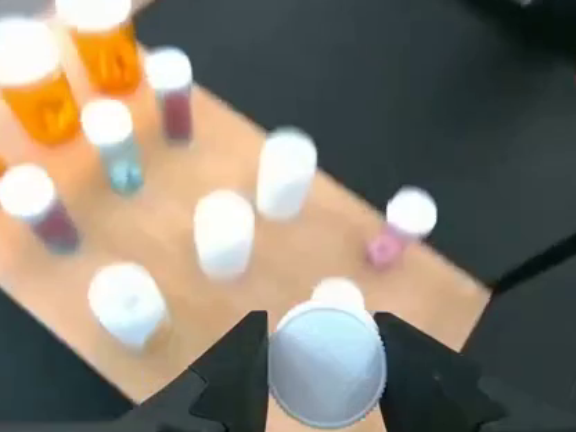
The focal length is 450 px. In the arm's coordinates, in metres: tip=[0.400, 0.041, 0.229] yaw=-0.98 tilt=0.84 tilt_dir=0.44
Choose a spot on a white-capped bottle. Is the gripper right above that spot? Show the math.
White-capped bottle: at (328, 363)
Where the gripper would land: (322, 331)
Offset right in the image ≈ -0.003 m
Offset up in the image ≈ -0.011 m
Image right, in the arm's axes = (cos(yaw), sin(yaw)) = (cos(-0.98), sin(-0.98)) = (0.557, -0.830)
Image up, in the arm's axes = (-sin(yaw), cos(yaw)) = (0.830, 0.557)
Move = offset right * image right + offset up * image up = -0.003 * (0.557, -0.830) + (-0.011) * (0.830, 0.557) = (-0.011, -0.004) m
Goal = tip + move = (0.400, 0.041) + (-0.011, -0.004) = (0.389, 0.037) m
Distance to move = sqrt((-0.011)^2 + (-0.004)^2) = 0.012 m
Lined up (within 0.02 m)? 0.012 < 0.02, so yes
